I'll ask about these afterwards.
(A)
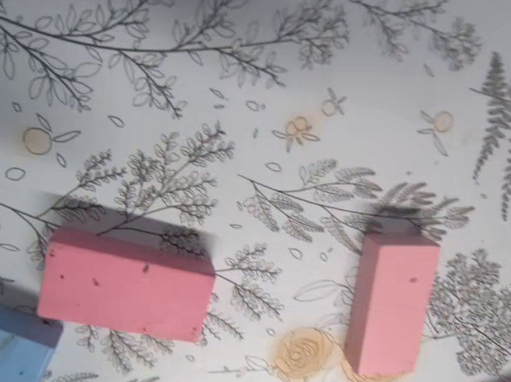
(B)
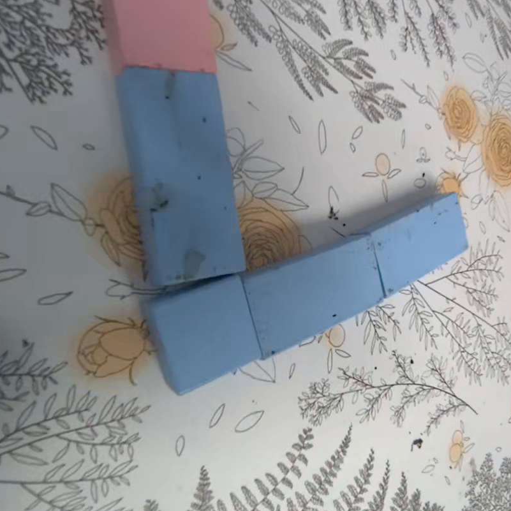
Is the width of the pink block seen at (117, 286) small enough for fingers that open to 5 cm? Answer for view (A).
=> yes
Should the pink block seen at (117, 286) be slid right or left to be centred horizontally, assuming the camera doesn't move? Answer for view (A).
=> right
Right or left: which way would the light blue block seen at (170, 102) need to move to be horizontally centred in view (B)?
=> right
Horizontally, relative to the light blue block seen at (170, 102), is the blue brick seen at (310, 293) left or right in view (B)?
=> right
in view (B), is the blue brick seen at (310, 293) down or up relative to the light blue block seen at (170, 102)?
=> down
